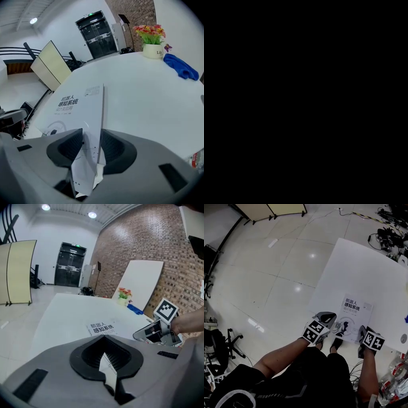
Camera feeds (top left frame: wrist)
the surface at (119, 70) range from camera (cm): 24
the surface at (114, 74) depth (from camera) (cm): 23
the surface at (69, 73) camera distance (cm): 197
farther of the surface at (132, 105) and the surface at (128, 59): surface at (128, 59)
Euclidean distance the surface at (132, 105) to the surface at (80, 56) (cm): 573
spatial distance the surface at (114, 74) to the surface at (69, 73) (cm): 239
the surface at (80, 56) camera range (cm): 406
Euclidean distance the surface at (128, 59) to the surface at (119, 70) (cm): 13
